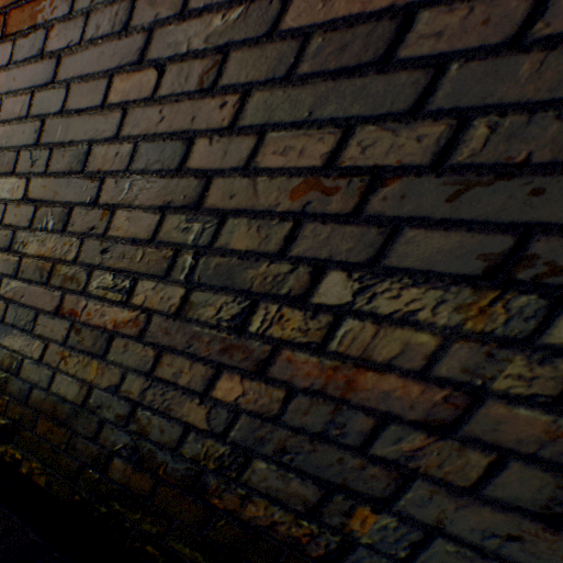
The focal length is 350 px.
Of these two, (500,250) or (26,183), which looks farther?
(26,183)

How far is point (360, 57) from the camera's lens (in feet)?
1.86

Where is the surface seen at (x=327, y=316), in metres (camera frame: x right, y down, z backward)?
(0.08, 0.06, -0.65)

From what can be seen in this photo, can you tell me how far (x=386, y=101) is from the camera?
0.56 meters

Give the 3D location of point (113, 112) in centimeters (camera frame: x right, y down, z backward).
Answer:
(-42, -42, -84)

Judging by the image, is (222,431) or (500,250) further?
(222,431)

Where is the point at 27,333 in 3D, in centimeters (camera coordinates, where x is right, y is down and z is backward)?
(-81, 16, -112)

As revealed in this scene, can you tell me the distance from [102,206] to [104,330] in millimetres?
332

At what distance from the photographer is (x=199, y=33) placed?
0.70 metres

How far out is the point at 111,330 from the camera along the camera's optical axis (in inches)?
36.7

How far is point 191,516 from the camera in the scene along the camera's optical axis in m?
0.86

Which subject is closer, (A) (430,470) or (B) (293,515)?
(A) (430,470)

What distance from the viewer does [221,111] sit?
2.30 feet

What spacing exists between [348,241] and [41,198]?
949mm

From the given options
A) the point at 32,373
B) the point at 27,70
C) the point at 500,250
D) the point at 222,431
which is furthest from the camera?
the point at 32,373

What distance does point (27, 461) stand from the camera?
3.90 ft

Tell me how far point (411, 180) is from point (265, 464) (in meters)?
0.62

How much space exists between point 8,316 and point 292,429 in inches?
41.7

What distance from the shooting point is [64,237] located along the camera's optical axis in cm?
99

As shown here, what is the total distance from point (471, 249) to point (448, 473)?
36 cm

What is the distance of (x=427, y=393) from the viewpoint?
0.59 m

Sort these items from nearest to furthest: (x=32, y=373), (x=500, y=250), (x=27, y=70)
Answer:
(x=500, y=250), (x=27, y=70), (x=32, y=373)

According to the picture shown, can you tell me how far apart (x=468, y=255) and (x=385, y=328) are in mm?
174
